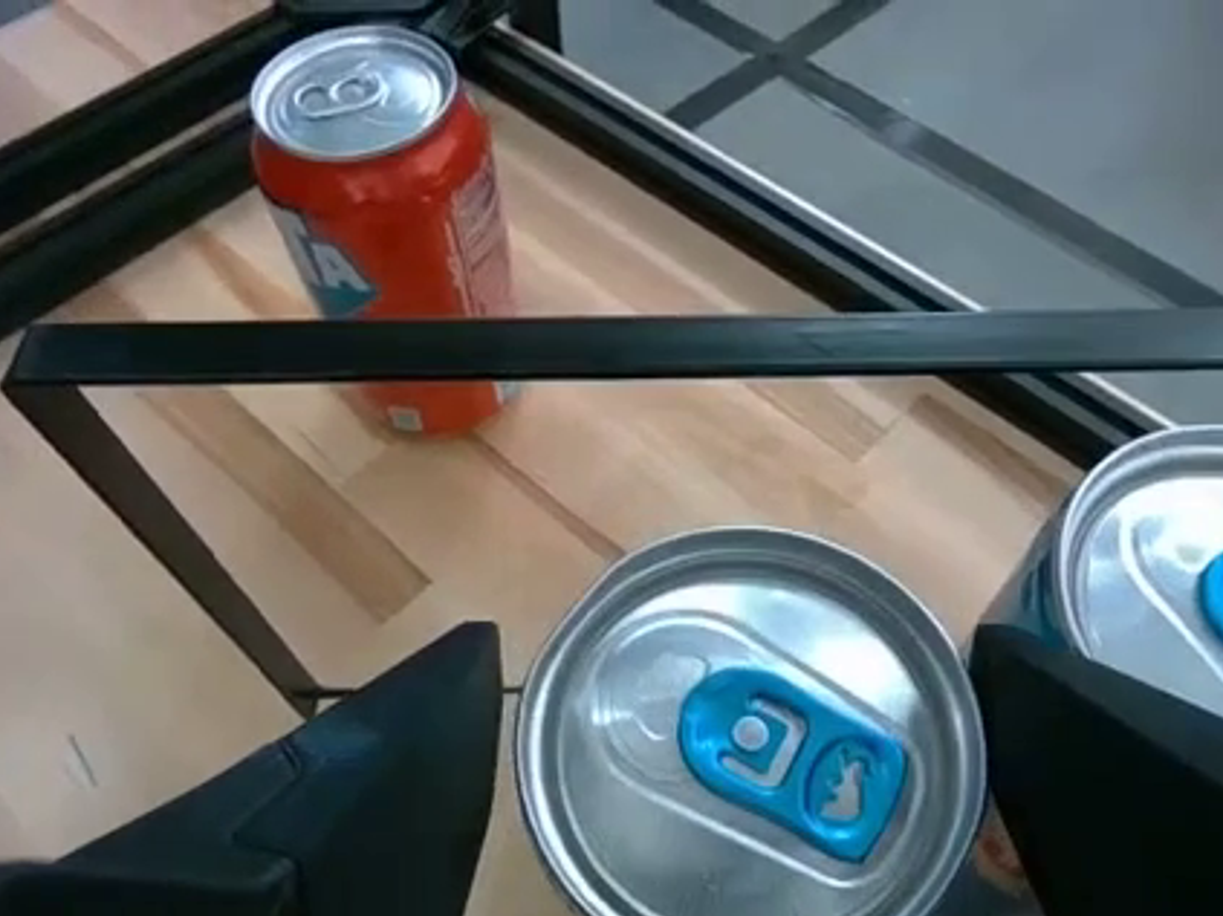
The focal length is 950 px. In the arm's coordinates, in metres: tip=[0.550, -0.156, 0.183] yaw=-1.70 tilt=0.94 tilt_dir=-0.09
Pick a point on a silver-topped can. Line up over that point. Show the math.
Silver-topped can: pixel (747, 758)
Where the gripper would land: (762, 674)
Gap right in the picture ≈ -0.003 m
Gap up in the picture ≈ -0.011 m
Picture right, in the arm's axes = (cos(yaw), sin(yaw)) = (cos(-1.70), sin(-1.70)) = (-0.129, -0.992)
Picture up, in the arm's axes = (-sin(yaw), cos(yaw)) = (0.992, -0.129)
Move = gap right · picture right + gap up · picture up = -0.003 · (-0.129, -0.992) + (-0.011) · (0.992, -0.129) = (-0.011, 0.004) m
Goal = tip + move = (0.550, -0.156) + (-0.011, 0.004) = (0.539, -0.152) m
Length of the move = √((-0.011)² + 0.004²) = 0.012 m
Lined up to begin with (within 0.02 m)? 0.012 < 0.02, so yes
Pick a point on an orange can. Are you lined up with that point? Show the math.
Orange can: pixel (391, 235)
Where the gripper would land: (762, 674)
Gap right in the picture ≈ -0.091 m
Gap up in the picture ≈ 0.160 m
Picture right, in the arm's axes = (cos(yaw), sin(yaw)) = (cos(-1.70), sin(-1.70)) = (-0.129, -0.992)
Picture up, in the arm's axes = (-sin(yaw), cos(yaw)) = (0.992, -0.129)
Move = gap right · picture right + gap up · picture up = -0.091 · (-0.129, -0.992) + 0.160 · (0.992, -0.129) = (0.170, 0.070) m
Goal = tip + move = (0.550, -0.156) + (0.170, 0.070) = (0.720, -0.086) m
Length of the move = √(0.170² + 0.070²) = 0.184 m
Lined up (within 0.02 m)? 0.184 ≥ 0.02, so no
